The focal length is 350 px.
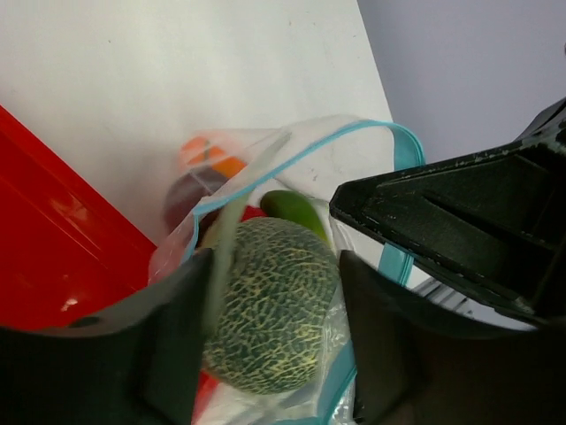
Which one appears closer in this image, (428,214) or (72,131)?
(428,214)

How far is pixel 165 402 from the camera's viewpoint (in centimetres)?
8.5

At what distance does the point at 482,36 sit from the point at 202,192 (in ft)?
1.918

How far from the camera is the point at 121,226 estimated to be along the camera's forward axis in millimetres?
258

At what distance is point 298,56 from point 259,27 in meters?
0.076

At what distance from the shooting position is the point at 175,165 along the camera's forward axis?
14.86 inches

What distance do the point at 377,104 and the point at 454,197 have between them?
22.57 inches

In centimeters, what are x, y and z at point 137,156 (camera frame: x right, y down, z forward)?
(-15.1, -6.1, 35.4)

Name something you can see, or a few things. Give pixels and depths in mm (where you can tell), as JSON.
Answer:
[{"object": "green mango", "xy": [292, 208]}, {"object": "melon", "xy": [270, 305]}, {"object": "bench", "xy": [177, 71], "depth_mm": 401}]

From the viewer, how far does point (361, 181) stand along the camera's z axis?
141 mm

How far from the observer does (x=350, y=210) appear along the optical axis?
140 mm

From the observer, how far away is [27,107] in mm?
301

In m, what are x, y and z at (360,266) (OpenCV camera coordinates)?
(0.027, 0.018, 0.122)

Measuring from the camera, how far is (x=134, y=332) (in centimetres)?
6.8

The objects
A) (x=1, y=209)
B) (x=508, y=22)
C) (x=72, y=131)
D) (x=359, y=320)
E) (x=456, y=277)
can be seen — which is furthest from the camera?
(x=508, y=22)

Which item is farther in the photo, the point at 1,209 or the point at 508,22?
the point at 508,22

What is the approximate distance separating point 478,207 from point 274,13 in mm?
507

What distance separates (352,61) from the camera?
0.636 m
